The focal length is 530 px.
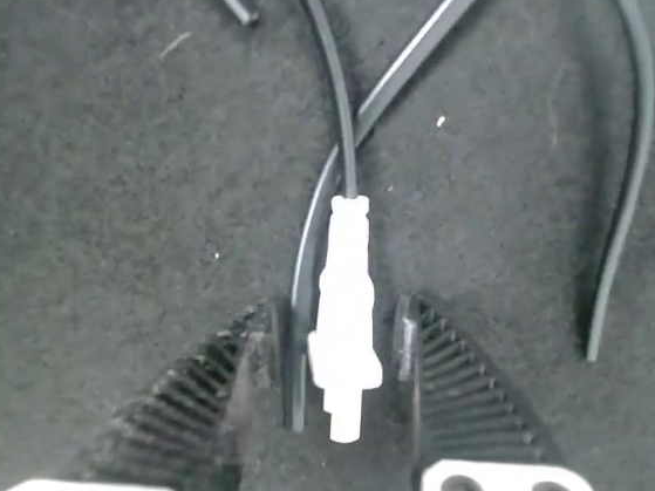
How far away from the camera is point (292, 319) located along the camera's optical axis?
0.129 metres

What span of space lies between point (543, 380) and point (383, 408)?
1.69 inches

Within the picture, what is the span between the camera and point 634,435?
15.1cm

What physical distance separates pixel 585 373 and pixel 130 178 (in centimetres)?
12.4

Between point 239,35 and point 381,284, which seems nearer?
point 239,35

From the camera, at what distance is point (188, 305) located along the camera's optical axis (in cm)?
12.6

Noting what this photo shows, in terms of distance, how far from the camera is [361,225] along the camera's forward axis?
121 mm

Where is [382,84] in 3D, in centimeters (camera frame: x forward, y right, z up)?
(11.4, 1.2, 3.4)

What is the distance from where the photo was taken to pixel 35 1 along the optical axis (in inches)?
4.05

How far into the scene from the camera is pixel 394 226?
125 millimetres

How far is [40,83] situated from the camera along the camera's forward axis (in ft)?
0.353

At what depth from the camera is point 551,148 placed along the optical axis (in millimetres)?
123

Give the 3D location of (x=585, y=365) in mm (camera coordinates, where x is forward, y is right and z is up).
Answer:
(142, 68, -32)

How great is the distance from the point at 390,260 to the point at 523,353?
0.146 ft

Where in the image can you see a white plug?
[345, 285]

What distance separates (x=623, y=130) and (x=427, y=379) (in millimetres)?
74

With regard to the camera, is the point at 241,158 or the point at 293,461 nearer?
the point at 241,158
